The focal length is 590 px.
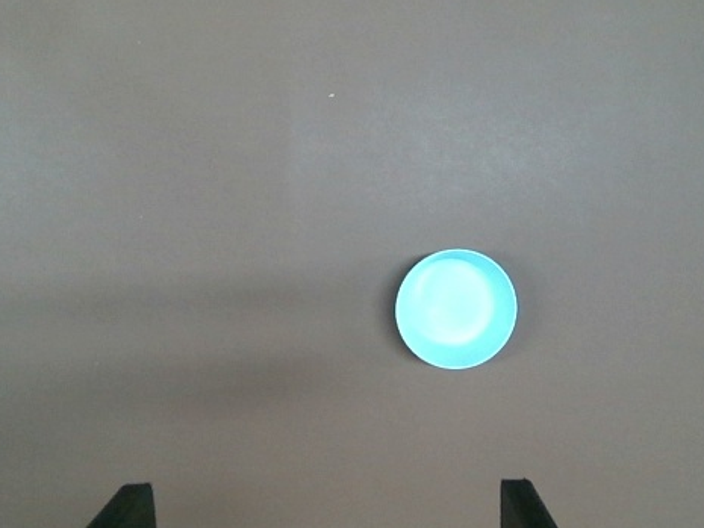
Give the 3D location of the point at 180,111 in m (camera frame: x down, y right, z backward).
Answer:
(-0.156, -0.174, -0.605)

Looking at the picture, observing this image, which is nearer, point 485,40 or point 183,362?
point 485,40

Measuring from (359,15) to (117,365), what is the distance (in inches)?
17.47

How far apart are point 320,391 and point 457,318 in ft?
0.55

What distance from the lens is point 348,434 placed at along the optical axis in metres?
0.63

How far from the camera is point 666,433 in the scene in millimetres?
622

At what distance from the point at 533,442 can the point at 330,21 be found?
490mm

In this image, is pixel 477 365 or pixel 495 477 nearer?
pixel 477 365

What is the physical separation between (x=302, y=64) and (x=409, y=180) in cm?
16.0

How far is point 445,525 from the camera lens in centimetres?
63.6

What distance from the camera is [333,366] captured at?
62.4 centimetres

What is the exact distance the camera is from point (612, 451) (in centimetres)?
62.5

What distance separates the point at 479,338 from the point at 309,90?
12.11 inches

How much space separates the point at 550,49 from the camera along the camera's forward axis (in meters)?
0.59

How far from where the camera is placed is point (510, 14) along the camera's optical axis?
1.925 ft

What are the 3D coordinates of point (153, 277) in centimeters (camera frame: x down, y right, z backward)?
(1.5, -20.8, -62.1)

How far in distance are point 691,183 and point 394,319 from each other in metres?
0.34

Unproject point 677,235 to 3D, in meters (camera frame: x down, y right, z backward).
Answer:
(-0.030, 0.341, -0.602)

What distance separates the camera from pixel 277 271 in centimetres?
61.7

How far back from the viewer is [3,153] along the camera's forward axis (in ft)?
2.02
